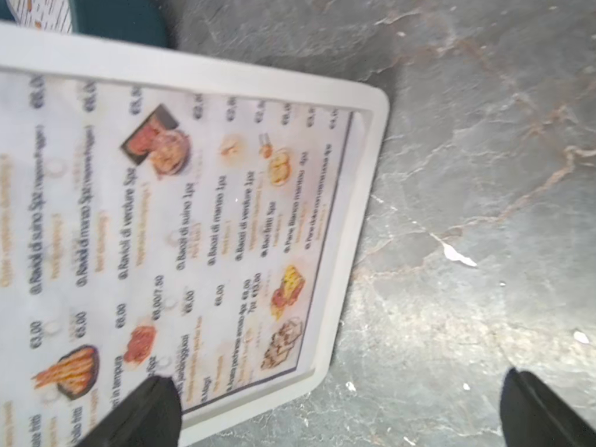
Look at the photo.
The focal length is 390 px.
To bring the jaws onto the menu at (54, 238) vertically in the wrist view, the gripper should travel 0.6 inches up.
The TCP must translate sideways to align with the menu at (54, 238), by 3.5 inches to the left.
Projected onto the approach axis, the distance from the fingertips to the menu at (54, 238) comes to 1.5 inches.
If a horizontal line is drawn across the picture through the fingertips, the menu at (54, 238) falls above it.
